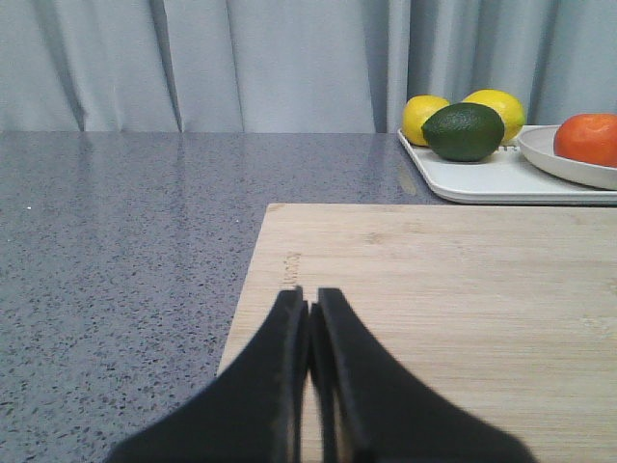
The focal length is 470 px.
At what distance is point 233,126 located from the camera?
683 mm

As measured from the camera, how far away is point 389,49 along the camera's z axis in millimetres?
651

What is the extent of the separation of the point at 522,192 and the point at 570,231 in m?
0.084

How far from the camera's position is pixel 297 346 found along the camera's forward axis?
0.310ft

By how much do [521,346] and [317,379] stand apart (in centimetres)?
15.5

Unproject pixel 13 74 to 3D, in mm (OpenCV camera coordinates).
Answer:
(-407, -186, 654)

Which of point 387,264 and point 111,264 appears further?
point 111,264

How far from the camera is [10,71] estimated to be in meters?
0.652

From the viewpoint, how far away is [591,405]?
18.9 centimetres

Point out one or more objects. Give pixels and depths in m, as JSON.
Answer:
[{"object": "wooden cutting board", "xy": [434, 289], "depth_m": 0.267}]

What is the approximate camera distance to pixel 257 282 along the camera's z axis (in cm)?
27.5

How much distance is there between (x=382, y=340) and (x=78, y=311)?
0.176 metres

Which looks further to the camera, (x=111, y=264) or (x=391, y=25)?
(x=391, y=25)

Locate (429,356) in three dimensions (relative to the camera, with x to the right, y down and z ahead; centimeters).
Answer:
(5.5, 6.6, 21.6)

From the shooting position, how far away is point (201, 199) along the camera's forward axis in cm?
44.3

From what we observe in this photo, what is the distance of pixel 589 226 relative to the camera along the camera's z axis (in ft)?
1.139

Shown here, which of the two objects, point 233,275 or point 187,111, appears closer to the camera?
point 233,275

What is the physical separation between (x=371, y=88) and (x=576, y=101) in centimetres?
29.7
